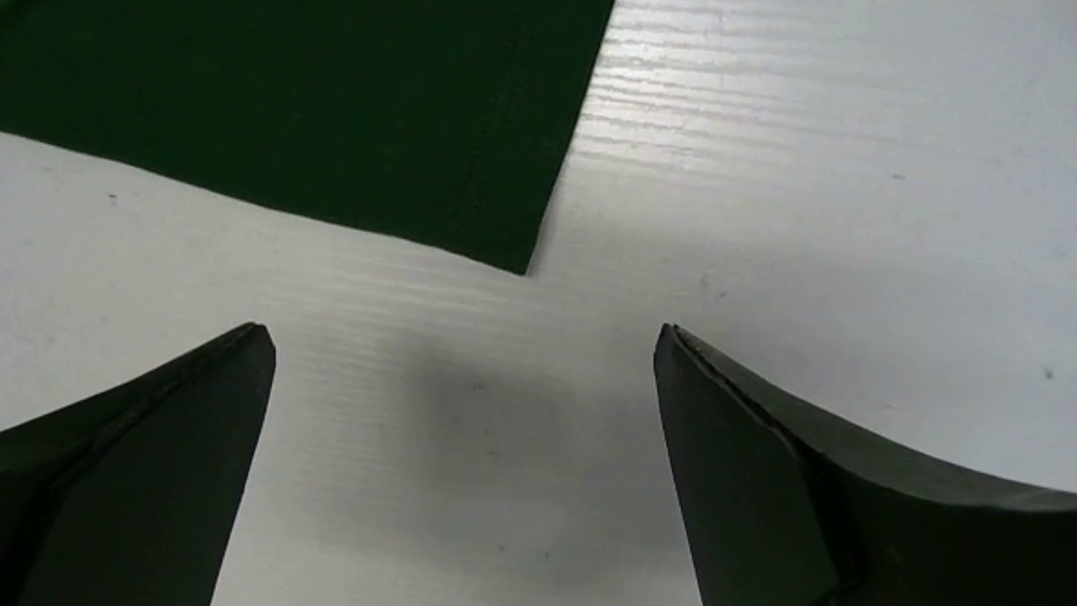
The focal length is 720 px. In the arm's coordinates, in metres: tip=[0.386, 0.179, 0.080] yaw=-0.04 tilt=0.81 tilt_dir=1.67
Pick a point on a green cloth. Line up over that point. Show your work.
Green cloth: at (329, 17)
Going straight down, the gripper lands at: (503, 302)
Gap right in the picture ≈ -0.050 m
Gap up in the picture ≈ 0.082 m
Picture right, in the arm's axes = (cos(yaw), sin(yaw)) = (cos(-0.04), sin(-0.04)) = (0.999, -0.040)
Picture up, in the arm's axes = (-sin(yaw), cos(yaw)) = (0.040, 0.999)
Move = gap right * picture right + gap up * picture up = -0.050 * (0.999, -0.040) + 0.082 * (0.040, 0.999) = (-0.047, 0.084) m
New position = tip + move = (0.386, 0.179) + (-0.047, 0.084) = (0.339, 0.263) m
Length of the move = sqrt((-0.047)^2 + 0.084^2) = 0.096 m
Lined up before the move (within 0.02 m)? 0.096 >= 0.02, so no
